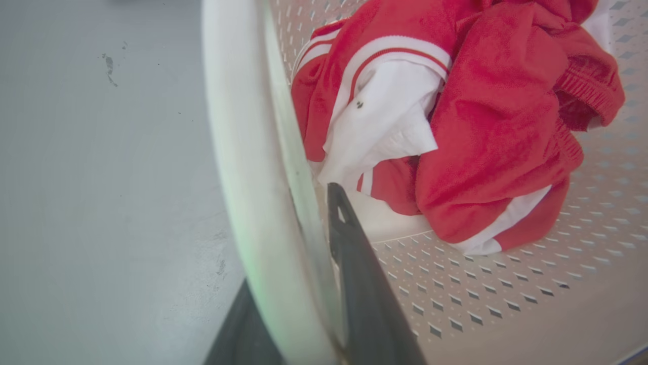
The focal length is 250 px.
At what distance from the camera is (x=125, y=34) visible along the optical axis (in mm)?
338

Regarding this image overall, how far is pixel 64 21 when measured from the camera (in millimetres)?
326

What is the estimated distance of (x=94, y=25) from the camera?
331mm

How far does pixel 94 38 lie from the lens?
331 millimetres

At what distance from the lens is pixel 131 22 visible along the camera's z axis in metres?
0.338

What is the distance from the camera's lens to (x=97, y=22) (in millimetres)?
331

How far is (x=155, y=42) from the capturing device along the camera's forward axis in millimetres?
345

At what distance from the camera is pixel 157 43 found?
13.58 inches

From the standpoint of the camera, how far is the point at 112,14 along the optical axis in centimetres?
33.4
